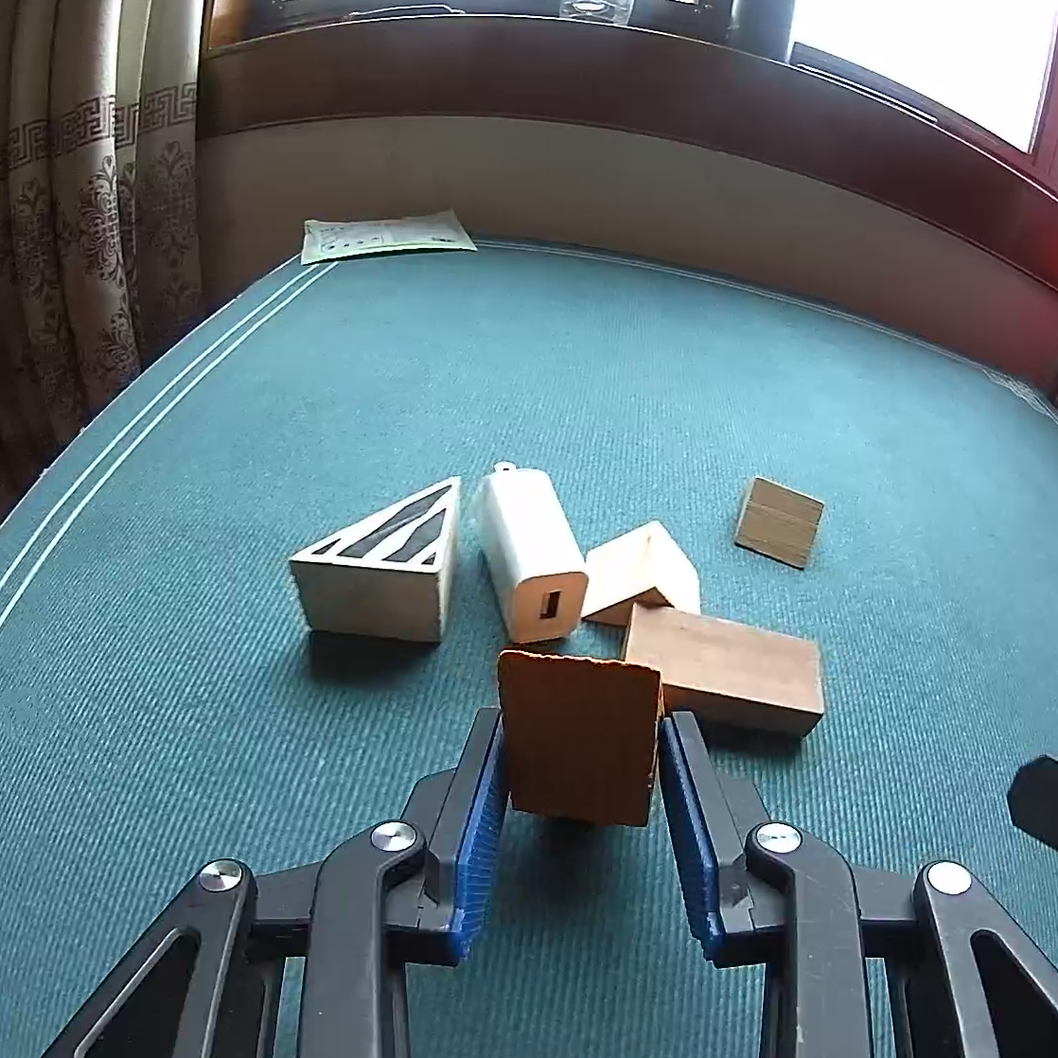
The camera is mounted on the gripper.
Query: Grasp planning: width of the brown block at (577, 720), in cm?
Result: About 2.9 centimetres.
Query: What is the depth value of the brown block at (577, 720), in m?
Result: About 0.102 metres.
